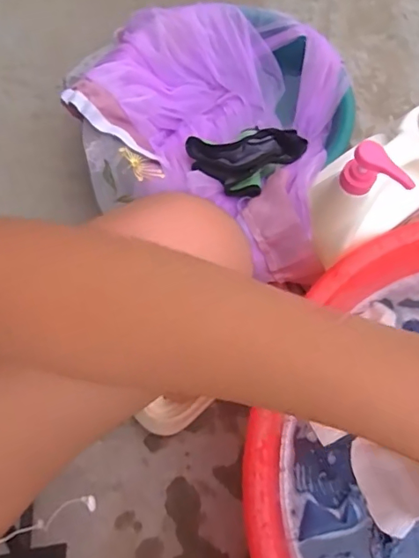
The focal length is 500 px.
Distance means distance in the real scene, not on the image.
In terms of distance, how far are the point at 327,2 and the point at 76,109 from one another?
23.88 inches

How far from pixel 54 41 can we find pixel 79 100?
1.205 ft

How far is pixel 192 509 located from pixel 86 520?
0.435 feet

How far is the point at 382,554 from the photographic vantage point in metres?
0.56

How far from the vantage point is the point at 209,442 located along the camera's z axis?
0.69 m

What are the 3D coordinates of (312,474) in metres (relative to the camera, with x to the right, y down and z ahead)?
(0.118, 0.221, 0.590)

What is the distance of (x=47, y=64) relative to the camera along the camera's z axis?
0.95 metres

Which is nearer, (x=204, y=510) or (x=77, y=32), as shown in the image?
(x=204, y=510)

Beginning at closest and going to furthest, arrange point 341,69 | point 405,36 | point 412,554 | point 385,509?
point 385,509
point 412,554
point 341,69
point 405,36

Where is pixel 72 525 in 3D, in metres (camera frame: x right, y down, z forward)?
(-0.169, 0.304, 0.653)

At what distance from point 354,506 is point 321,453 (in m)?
0.06

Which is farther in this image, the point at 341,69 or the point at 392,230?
the point at 341,69

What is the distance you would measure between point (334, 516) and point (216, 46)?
683mm

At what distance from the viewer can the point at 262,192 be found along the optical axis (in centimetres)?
63.1

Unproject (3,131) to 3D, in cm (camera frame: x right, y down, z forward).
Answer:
(-36.8, -26.5, 87.8)

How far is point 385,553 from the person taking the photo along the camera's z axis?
55.7cm

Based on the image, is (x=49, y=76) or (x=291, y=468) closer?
(x=291, y=468)

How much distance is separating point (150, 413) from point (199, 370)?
0.49m

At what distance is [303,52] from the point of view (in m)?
0.77

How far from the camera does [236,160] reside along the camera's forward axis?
0.64 metres

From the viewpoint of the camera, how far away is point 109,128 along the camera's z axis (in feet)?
2.19

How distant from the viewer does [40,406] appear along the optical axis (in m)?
0.29

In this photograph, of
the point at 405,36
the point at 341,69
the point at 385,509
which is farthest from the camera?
the point at 405,36
